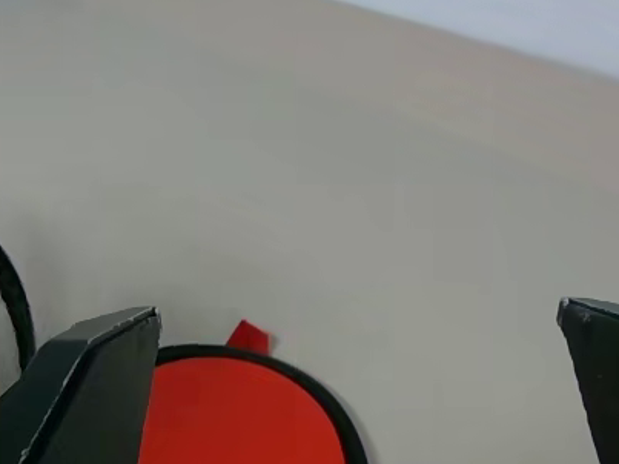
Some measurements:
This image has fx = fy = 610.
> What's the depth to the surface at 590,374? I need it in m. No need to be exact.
0.09 m
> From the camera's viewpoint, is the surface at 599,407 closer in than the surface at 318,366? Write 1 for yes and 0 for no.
1
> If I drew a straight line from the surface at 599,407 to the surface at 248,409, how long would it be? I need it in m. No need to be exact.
0.20 m
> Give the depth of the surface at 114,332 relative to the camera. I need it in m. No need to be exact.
0.08 m
